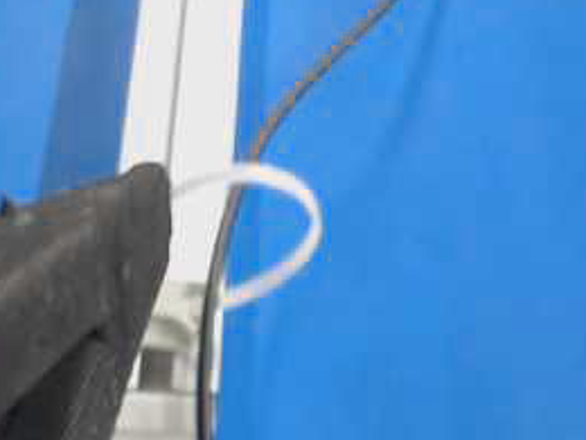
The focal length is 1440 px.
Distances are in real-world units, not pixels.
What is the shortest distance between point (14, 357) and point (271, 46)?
13.70 inches

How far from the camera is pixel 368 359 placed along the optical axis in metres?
0.38

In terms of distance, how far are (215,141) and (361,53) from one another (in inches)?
3.13

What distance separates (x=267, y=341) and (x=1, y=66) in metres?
0.12

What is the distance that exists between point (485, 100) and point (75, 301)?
1.102 ft

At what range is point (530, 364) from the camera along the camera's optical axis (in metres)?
0.38

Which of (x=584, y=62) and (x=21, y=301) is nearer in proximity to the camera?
(x=21, y=301)

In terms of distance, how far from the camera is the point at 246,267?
1.290 feet

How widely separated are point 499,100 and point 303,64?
0.06 meters

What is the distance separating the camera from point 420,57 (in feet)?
1.50

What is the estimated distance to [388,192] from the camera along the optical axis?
417 mm

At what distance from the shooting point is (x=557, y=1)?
482mm

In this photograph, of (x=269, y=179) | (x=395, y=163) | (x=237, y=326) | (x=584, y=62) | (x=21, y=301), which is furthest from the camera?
(x=584, y=62)

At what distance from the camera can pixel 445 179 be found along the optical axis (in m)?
0.42

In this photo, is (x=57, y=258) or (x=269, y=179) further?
(x=269, y=179)

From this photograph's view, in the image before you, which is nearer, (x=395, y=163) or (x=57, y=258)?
(x=57, y=258)

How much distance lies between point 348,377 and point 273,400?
2.1 cm

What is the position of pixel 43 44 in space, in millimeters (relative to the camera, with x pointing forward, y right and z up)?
(439, -76, 54)

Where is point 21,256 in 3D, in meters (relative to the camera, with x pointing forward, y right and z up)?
(0.114, -0.021, -0.003)

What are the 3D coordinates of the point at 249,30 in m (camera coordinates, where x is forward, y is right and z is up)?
(0.454, -0.014, 0.060)

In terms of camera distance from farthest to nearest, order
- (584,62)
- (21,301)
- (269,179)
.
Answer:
(584,62) → (269,179) → (21,301)

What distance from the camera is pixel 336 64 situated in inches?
17.66

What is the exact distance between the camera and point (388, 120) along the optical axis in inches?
17.15
